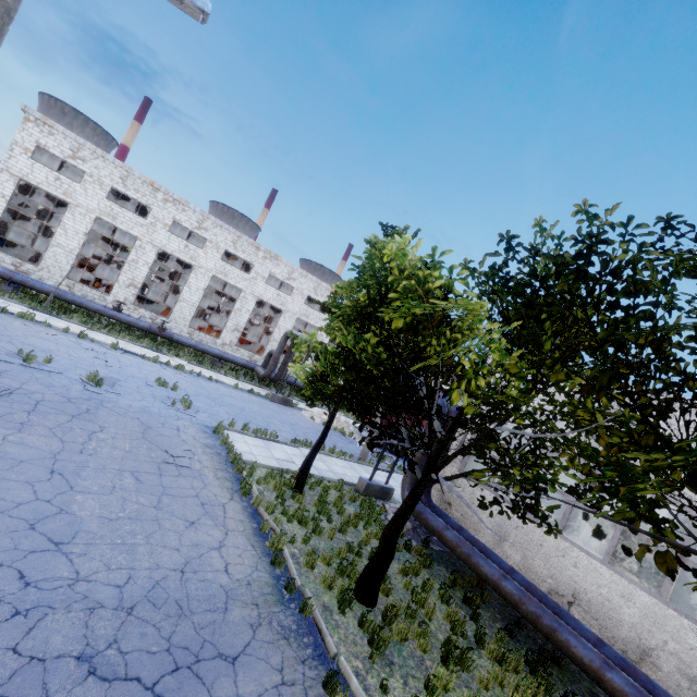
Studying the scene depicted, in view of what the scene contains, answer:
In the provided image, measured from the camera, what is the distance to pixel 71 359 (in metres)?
15.0

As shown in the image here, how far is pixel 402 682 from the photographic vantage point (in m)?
6.39

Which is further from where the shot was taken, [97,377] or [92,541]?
[97,377]

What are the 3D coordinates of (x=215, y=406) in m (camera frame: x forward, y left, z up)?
(17.77, 6.80, -2.97)

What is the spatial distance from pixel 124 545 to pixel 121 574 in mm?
746

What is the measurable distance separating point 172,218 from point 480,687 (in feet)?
107

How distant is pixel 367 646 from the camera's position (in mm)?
6855

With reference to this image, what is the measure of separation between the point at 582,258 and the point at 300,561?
861 centimetres

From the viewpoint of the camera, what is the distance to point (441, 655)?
7457mm

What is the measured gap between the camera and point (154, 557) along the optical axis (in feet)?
21.8

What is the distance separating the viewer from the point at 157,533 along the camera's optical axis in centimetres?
729

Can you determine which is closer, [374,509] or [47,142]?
[374,509]

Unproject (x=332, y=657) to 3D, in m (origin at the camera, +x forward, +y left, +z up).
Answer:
(6.17, 0.28, -5.47)

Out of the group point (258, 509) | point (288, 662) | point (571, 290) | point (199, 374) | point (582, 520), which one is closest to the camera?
point (571, 290)

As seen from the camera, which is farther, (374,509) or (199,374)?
(199,374)

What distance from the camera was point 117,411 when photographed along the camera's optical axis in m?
12.1

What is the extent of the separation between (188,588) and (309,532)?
360 centimetres

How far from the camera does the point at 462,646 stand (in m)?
8.14

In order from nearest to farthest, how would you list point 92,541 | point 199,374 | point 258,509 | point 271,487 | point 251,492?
1. point 92,541
2. point 258,509
3. point 251,492
4. point 271,487
5. point 199,374

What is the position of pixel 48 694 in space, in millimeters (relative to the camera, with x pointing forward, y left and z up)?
(4016, 3457, -3984)

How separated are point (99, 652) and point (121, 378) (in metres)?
13.2

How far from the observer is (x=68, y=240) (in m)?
25.5

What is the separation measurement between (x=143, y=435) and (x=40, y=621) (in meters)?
7.06
